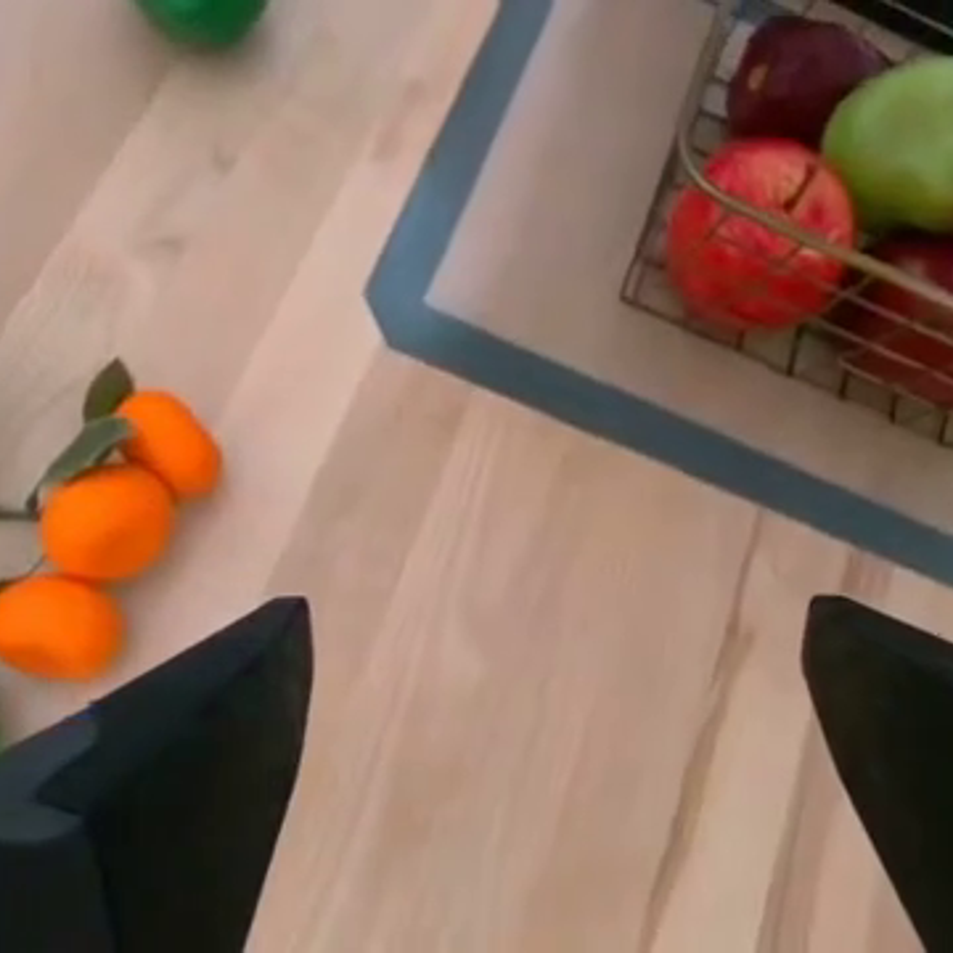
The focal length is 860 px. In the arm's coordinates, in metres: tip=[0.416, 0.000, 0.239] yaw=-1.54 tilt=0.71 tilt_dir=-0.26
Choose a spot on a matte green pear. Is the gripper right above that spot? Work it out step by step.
Matte green pear: at (914, 123)
Going straight down, the gripper lands at: (359, 730)
Gap right in the image ≈ 0.206 m
Gap up in the image ≈ 0.238 m
Image right, in the arm's axes = (cos(yaw), sin(yaw)) = (cos(-1.54), sin(-1.54)) = (0.031, -1.000)
Image up, in the arm's axes = (-sin(yaw), cos(yaw)) = (1.000, 0.031)
Move = gap right * image right + gap up * image up = 0.206 * (0.031, -1.000) + 0.238 * (1.000, 0.031) = (0.244, -0.199) m
Goal = tip + move = (0.416, 0.000) + (0.244, -0.199) = (0.660, -0.199) m
Distance to move = sqrt(0.244^2 + (-0.199)^2) = 0.315 m
Lined up (within 0.02 m)? 0.315 >= 0.02, so no
